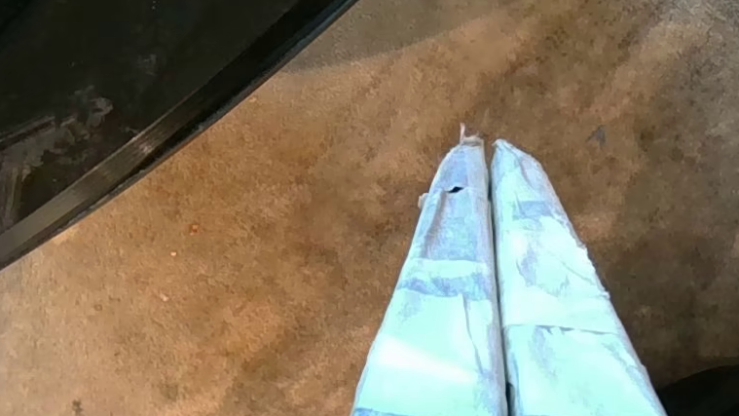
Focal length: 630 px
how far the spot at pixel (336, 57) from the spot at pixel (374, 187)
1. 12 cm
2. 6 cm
1
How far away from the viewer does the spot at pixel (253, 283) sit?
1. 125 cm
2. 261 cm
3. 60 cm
3
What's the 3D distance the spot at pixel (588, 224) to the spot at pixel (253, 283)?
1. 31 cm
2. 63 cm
1
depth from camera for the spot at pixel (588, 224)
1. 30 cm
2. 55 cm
2
